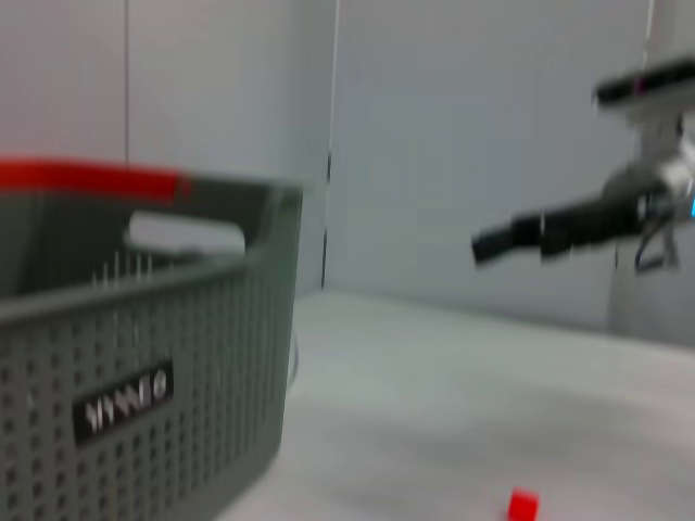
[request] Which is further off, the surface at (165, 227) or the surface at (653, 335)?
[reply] surface at (653, 335)
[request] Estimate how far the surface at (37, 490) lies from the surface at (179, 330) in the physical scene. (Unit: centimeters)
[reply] 9.0
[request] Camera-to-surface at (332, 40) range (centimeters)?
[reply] 90.4
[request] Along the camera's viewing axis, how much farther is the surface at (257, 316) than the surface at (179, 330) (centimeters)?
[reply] 6.6
